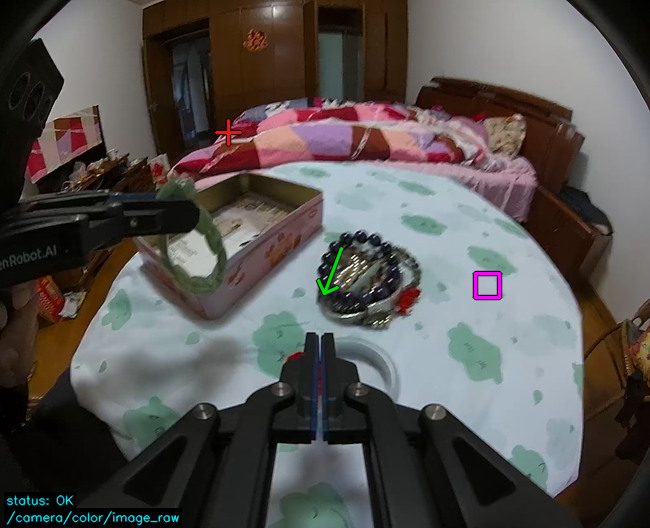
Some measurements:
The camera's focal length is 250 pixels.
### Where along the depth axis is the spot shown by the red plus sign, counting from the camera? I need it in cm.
I'd say 128.9 centimetres.

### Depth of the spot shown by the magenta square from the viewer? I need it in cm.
Around 23.1 centimetres.

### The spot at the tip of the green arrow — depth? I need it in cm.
Maybe 21.8 centimetres.

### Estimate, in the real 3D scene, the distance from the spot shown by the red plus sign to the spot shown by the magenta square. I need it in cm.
Around 158.3 centimetres.

